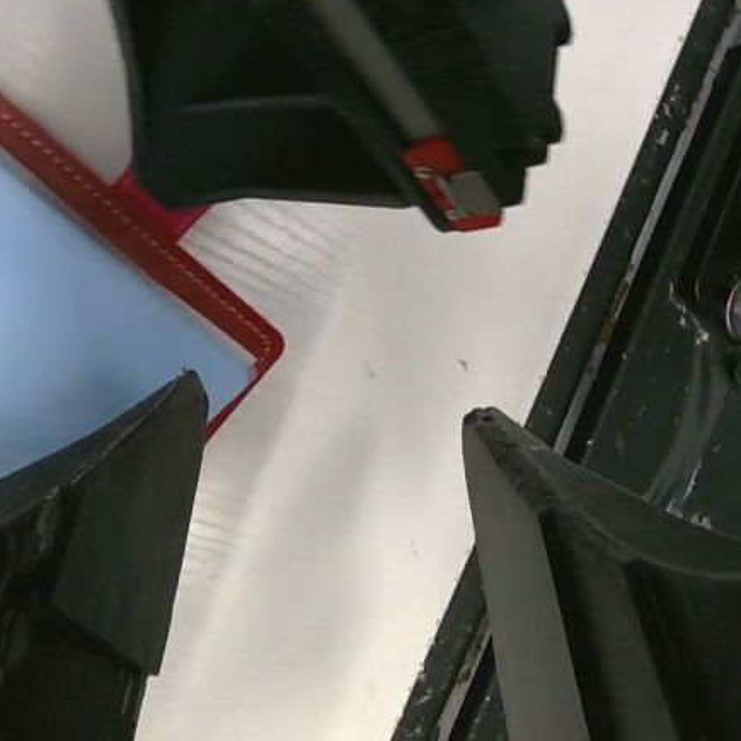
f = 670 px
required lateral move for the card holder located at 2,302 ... left
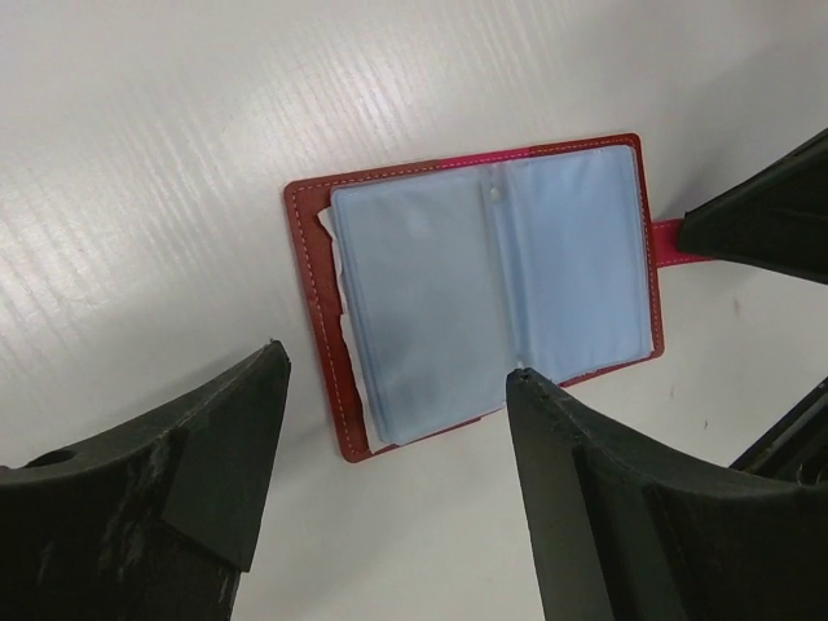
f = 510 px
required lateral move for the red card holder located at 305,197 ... left
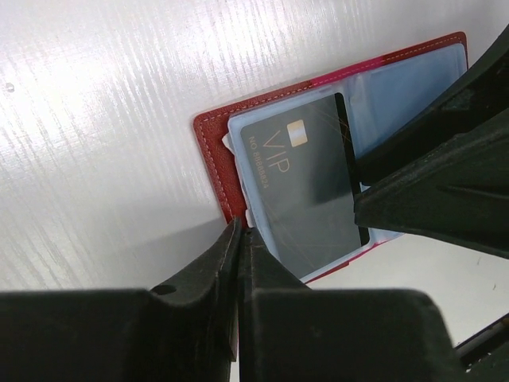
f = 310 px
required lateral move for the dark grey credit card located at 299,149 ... right
